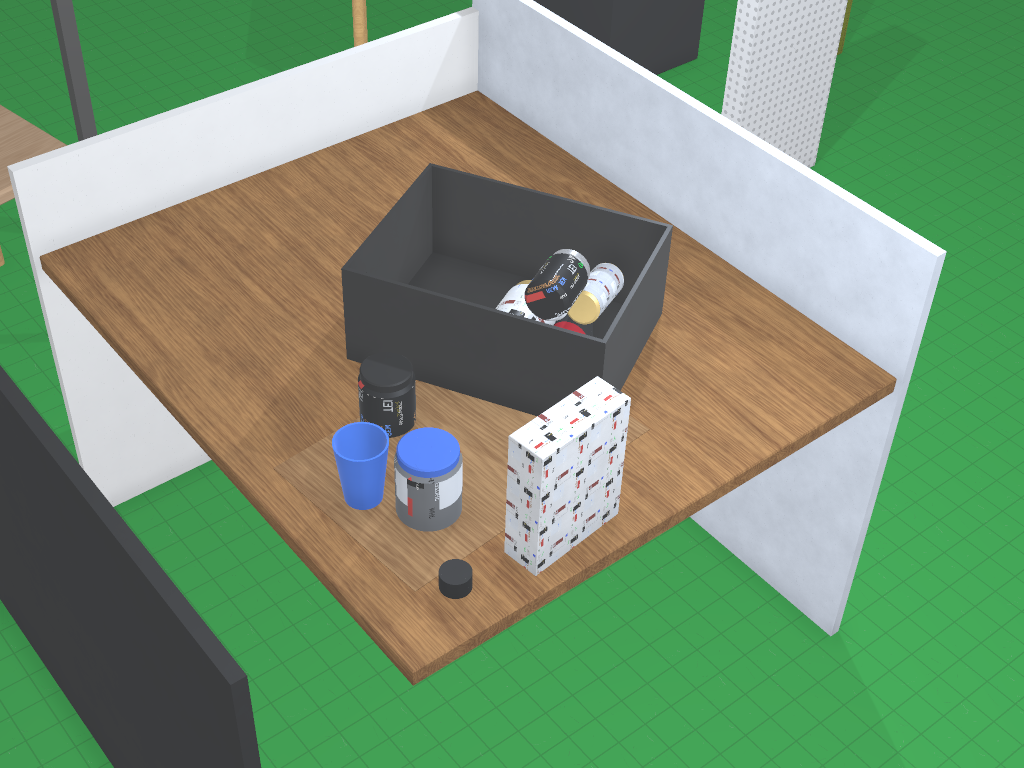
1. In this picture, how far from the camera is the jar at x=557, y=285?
2.01 meters.
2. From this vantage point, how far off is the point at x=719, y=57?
4.11 meters.
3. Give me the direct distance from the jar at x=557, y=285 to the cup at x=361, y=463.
0.38 meters.
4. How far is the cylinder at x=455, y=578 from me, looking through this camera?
1.81 meters.
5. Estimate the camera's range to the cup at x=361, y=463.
1.86 meters.
